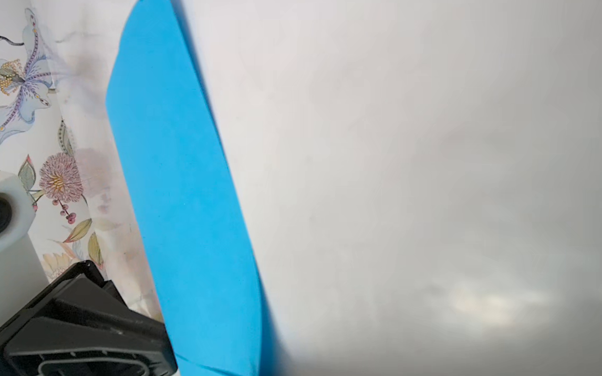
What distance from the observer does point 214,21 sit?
0.07 m

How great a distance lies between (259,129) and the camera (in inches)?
2.49

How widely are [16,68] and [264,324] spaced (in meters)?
0.75

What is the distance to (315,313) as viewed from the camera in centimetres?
6.5

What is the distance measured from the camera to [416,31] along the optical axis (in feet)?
0.12

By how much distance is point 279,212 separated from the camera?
66mm

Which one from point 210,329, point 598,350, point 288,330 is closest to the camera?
point 598,350

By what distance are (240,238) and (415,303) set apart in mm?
46

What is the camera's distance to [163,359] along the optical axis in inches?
5.91

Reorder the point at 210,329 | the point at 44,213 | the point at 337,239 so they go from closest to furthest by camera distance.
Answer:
the point at 337,239
the point at 210,329
the point at 44,213

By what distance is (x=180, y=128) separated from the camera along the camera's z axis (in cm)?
9.0

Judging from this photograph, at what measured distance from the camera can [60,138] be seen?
0.62m

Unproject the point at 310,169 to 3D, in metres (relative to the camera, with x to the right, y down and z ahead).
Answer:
(0.001, -0.003, 0.055)

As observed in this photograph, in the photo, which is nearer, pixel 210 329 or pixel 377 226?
pixel 377 226

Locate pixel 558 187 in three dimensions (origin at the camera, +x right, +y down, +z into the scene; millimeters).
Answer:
(20, 0, 31)

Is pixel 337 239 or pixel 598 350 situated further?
pixel 337 239

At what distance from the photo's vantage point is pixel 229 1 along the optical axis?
0.200 ft

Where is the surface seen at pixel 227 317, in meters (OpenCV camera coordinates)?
(-0.021, 0.034, 0.096)

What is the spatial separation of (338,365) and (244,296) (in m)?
0.03

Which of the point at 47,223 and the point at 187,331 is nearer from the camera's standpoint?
the point at 187,331

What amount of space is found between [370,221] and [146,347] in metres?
0.14

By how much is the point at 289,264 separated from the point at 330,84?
3.4 cm

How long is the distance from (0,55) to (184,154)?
0.73 meters
